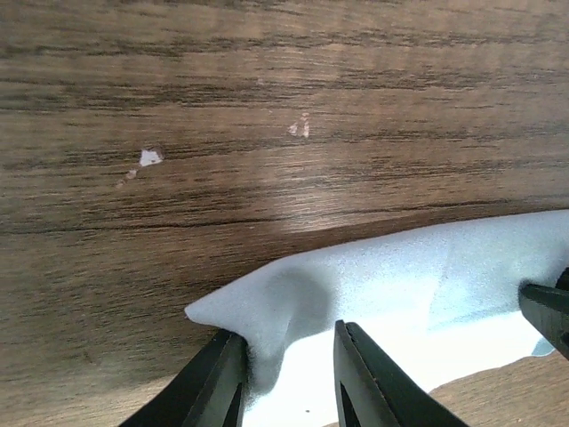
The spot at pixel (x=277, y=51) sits 7.3 centimetres from the camera.
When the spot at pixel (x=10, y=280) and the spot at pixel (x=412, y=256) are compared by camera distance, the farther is the spot at pixel (x=412, y=256).
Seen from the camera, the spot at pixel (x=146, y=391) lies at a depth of 9.4 centimetres.
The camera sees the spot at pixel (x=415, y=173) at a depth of 9.4 centimetres.
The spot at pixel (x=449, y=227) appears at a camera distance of 10.2 centimetres.
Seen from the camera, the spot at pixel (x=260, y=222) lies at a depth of 8.6 centimetres.
